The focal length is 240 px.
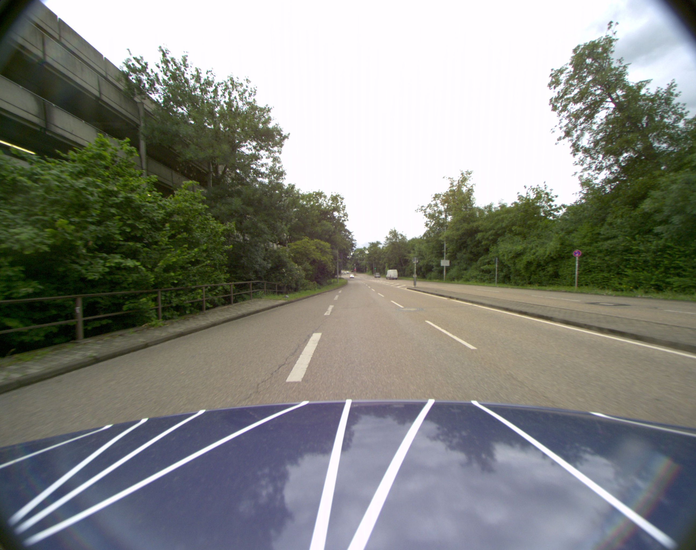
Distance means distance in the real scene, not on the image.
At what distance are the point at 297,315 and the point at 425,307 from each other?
5.78m

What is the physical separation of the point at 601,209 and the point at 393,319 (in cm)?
2144

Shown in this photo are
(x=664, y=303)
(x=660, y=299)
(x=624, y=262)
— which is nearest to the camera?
(x=664, y=303)

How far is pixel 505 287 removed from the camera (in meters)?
22.2

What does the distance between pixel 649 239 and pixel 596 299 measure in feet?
14.8

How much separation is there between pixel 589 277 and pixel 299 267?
20.7 metres

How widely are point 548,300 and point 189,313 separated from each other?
54.7 ft

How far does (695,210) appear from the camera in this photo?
10.3 meters

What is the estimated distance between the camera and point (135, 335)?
630 cm

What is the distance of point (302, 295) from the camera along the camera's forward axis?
1861cm

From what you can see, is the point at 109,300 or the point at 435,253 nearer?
the point at 109,300

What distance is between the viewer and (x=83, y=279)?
5.20 metres

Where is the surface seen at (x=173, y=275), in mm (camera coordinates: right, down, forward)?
(-5582, -69, 7769)

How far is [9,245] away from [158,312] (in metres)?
3.35

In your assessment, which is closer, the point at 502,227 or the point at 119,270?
the point at 119,270

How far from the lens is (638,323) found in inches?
281

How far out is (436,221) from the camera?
131ft

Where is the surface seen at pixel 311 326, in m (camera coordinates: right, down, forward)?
(-1.23, 1.61, 8.05)

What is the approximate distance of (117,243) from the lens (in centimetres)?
635

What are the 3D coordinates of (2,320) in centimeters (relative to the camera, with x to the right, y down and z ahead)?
(-643, 79, 453)

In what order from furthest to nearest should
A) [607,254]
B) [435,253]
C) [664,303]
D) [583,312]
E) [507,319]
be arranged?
[435,253] > [607,254] > [664,303] > [583,312] > [507,319]

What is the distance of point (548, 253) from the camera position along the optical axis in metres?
18.3
